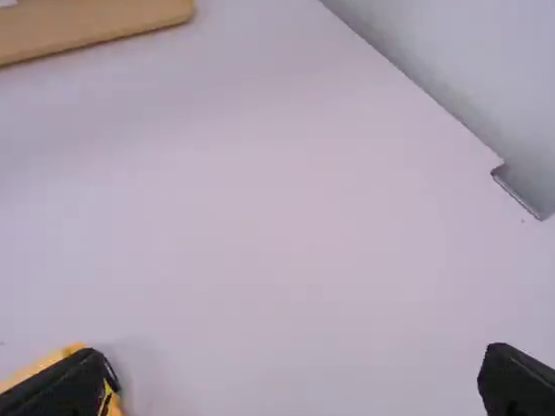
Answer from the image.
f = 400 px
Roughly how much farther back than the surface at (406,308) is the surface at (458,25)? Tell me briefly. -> Around 11.5 cm, I think.
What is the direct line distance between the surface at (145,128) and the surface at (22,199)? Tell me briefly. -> Straight line: 11.5 cm.
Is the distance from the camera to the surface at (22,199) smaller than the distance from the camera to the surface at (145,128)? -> yes
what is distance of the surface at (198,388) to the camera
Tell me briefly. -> The camera is 24.5 cm from the surface at (198,388).
